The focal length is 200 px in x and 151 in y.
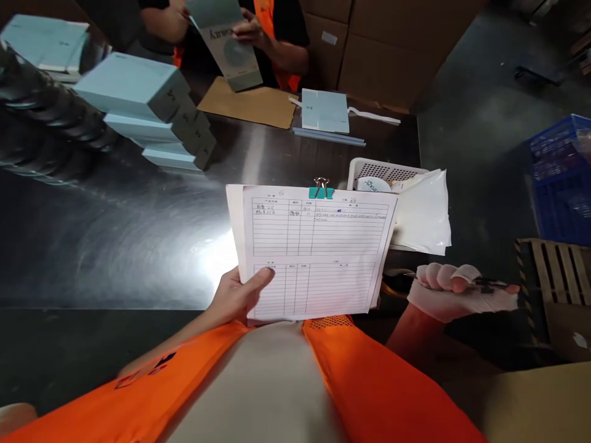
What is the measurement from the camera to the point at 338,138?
78.1cm

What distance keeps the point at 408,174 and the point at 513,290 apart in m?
0.60

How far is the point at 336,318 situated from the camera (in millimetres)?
340

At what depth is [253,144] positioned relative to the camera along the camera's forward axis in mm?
2632

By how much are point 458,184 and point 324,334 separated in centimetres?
212.9

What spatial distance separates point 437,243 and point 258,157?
9.192 ft

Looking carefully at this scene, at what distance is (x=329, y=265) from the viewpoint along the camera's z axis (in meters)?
0.31

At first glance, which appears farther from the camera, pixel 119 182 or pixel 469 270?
pixel 119 182

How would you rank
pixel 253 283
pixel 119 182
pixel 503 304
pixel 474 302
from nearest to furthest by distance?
pixel 503 304 → pixel 474 302 → pixel 253 283 → pixel 119 182

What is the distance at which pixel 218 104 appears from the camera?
2.751ft

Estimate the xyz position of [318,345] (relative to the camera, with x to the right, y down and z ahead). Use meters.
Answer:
(0.029, 0.203, 0.238)

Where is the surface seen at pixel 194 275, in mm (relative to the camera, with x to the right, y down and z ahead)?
(-290, 217, 673)

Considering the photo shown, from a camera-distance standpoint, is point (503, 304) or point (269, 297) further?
point (269, 297)

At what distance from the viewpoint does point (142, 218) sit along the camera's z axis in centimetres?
73.3

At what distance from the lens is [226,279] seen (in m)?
0.32

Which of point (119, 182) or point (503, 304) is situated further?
point (119, 182)

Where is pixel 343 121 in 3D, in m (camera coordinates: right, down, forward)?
(0.213, -0.584, 0.838)

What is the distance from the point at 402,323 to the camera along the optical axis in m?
0.28

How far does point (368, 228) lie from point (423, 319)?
0.19 m

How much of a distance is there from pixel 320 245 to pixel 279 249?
0.205ft

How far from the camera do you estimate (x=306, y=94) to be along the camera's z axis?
2.863 ft

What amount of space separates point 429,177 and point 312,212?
530 millimetres

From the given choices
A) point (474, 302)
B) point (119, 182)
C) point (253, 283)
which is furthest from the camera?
point (119, 182)
